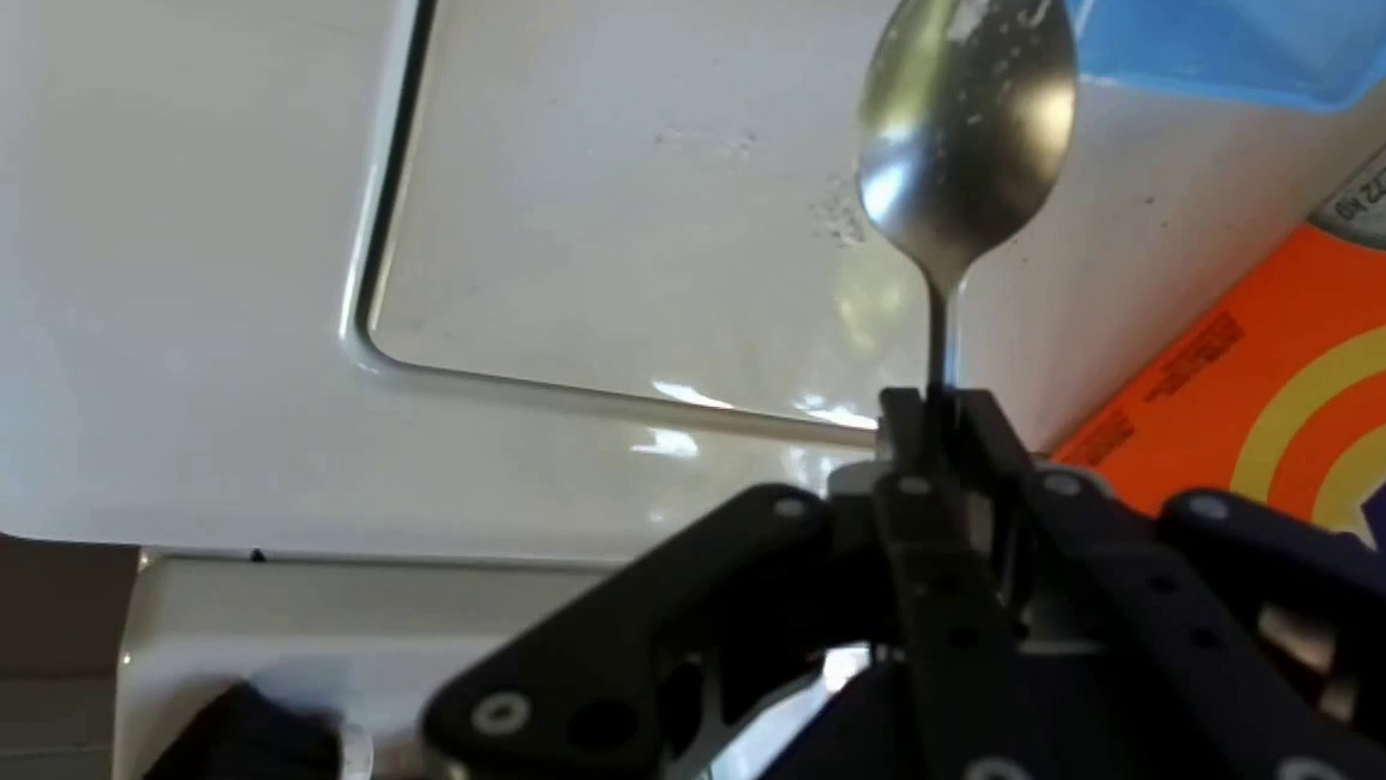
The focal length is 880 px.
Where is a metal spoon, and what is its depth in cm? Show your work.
Location: (967, 106)
Edges: (861, 126), (1048, 192)
Size in the image = √((1048 - 861)² + (192 - 126)²) = 198 px
True size ≈ 3.4 cm
Depth = focal length × true size / size in the image = 880 × 3.4 / 198 = 15.1 cm
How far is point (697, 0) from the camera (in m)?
0.194
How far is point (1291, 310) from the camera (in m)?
0.294
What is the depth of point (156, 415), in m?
0.243
